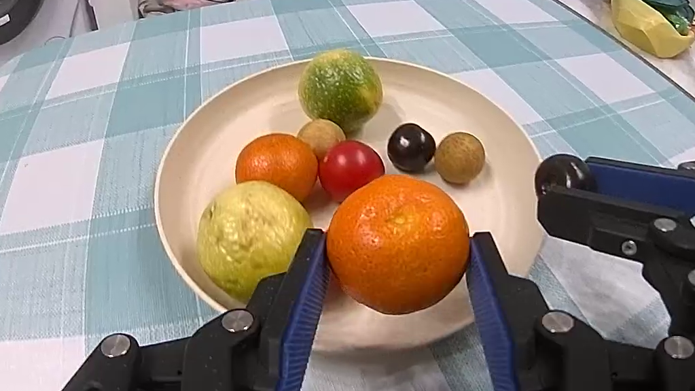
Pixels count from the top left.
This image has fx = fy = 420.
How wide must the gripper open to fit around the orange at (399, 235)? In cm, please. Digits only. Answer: 3.9
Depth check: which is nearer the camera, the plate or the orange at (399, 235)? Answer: orange
